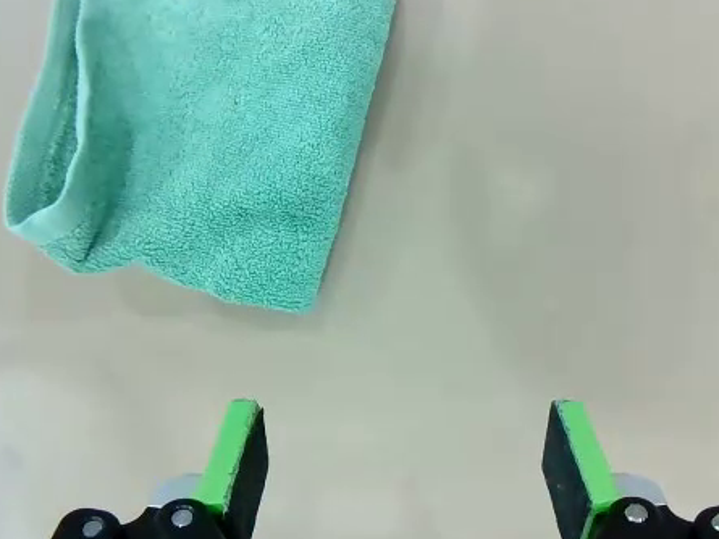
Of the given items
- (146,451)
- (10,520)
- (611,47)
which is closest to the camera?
(611,47)

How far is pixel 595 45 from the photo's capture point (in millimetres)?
252

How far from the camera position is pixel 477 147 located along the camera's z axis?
272 mm

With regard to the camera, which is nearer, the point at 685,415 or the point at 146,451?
the point at 685,415

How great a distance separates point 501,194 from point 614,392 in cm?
12.4

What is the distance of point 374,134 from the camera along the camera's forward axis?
27.9cm

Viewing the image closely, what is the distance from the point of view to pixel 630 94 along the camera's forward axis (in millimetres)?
254

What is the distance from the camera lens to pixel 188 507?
10.2cm

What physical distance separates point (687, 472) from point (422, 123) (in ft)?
0.822

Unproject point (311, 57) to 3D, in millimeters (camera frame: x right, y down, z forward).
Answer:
(-23, -98, 259)

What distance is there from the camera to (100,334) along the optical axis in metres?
0.330

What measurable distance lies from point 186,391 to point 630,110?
0.286 m

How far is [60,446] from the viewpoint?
1.173 ft

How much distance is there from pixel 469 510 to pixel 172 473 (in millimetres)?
185

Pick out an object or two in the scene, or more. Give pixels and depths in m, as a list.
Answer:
- towel (204, 102): 0.274 m

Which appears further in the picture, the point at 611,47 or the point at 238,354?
the point at 238,354

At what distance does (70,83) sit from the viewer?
0.249m

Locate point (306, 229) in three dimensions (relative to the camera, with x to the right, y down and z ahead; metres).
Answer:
(-0.025, -0.018, 0.273)
